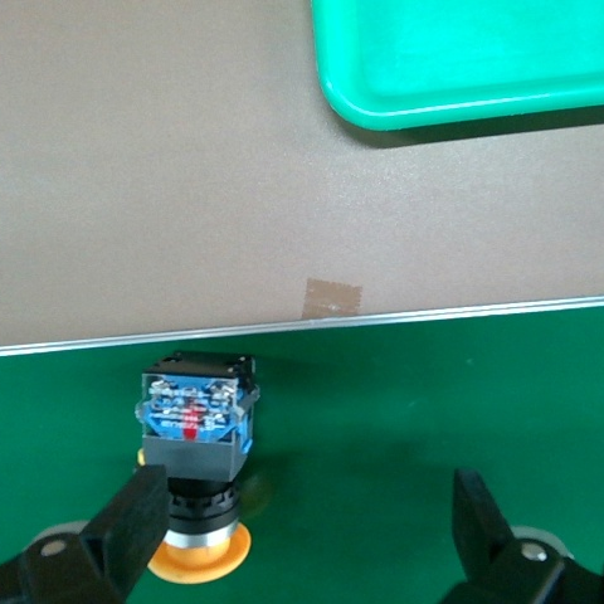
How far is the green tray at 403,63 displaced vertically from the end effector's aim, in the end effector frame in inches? Estimate: 7 in up.
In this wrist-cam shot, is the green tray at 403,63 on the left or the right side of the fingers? Right.
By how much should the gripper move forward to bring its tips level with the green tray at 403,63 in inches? About 4 in.
